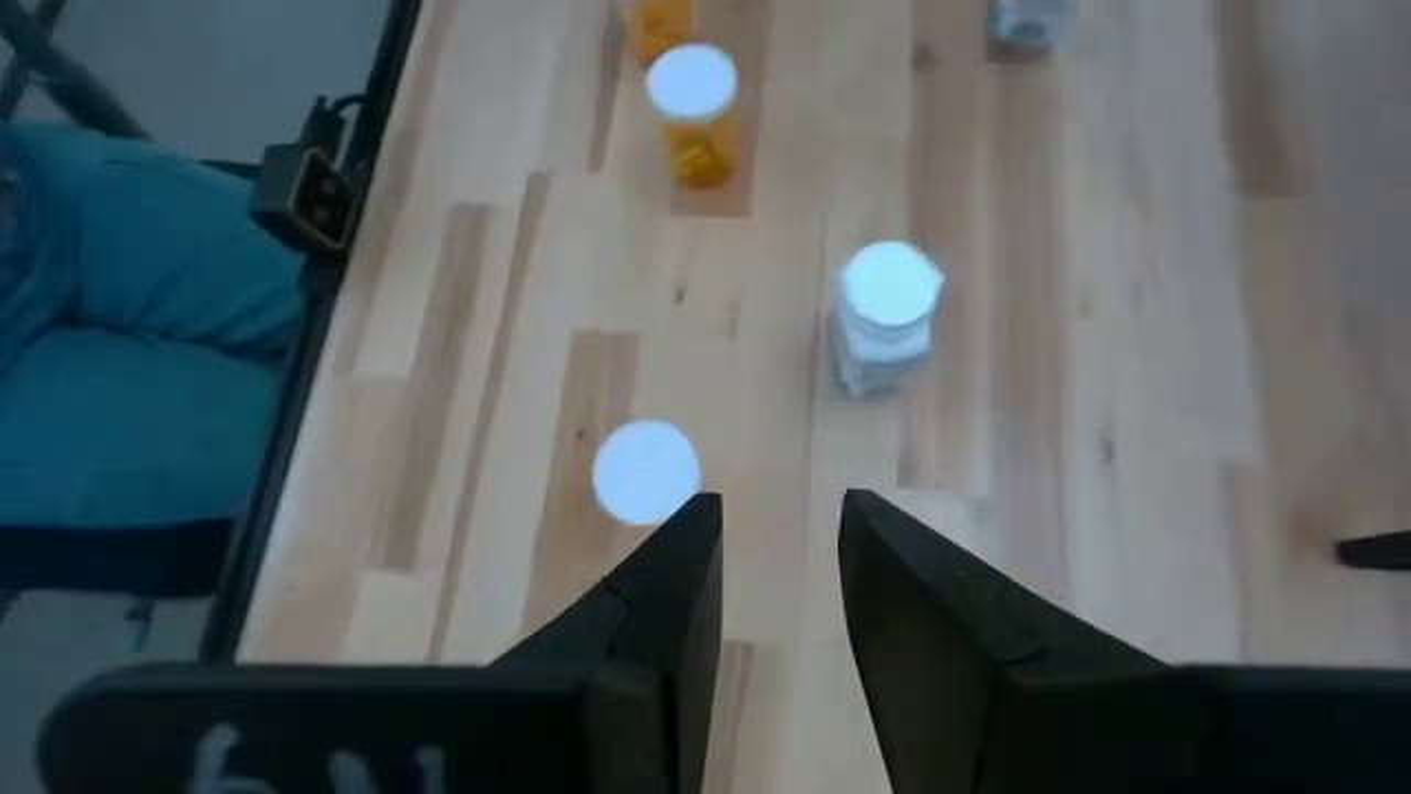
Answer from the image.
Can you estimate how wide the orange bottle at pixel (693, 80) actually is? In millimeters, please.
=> 39
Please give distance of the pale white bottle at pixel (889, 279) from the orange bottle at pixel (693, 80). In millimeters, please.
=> 151
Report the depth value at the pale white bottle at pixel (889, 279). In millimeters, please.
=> 300
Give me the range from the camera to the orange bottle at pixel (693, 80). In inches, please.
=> 14.2
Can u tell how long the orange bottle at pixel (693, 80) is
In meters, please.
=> 0.075
